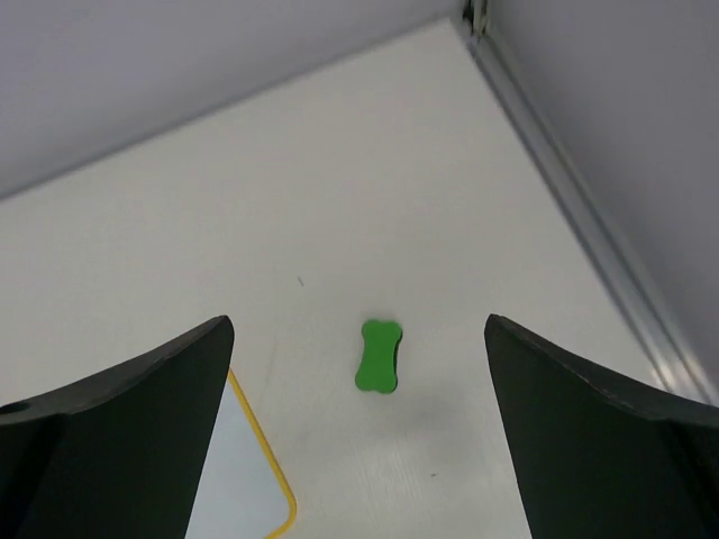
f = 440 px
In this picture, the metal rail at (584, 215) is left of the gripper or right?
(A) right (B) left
(A)
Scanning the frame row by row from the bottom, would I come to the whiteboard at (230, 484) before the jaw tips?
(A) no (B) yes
(B)
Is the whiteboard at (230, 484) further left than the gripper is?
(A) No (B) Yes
(B)
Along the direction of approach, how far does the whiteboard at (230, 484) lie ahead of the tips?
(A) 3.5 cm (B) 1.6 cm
(A)
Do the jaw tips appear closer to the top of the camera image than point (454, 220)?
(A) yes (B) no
(B)
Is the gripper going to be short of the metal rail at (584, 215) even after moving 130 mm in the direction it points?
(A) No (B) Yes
(B)
